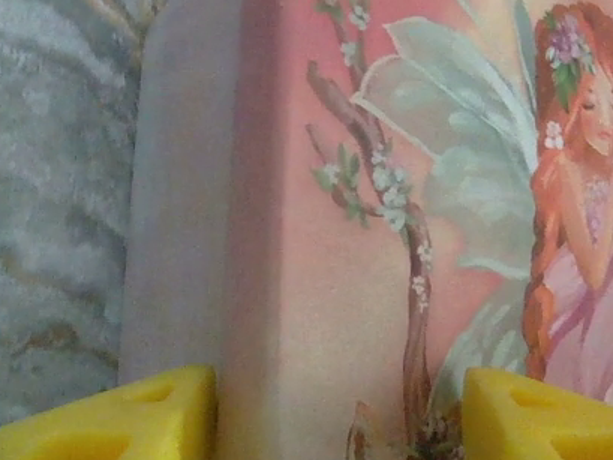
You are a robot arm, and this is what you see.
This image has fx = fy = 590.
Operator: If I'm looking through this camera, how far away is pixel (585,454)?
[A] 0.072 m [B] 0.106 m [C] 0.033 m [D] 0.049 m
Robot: A
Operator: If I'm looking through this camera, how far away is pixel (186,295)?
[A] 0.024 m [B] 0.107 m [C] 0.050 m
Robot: B
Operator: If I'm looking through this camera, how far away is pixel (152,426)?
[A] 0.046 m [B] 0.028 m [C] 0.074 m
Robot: C
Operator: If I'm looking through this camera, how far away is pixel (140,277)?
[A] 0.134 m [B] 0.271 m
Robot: A
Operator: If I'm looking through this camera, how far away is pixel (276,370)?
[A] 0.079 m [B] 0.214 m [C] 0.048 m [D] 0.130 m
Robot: A
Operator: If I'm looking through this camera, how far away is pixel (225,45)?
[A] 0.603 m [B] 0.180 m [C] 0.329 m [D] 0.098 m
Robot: D
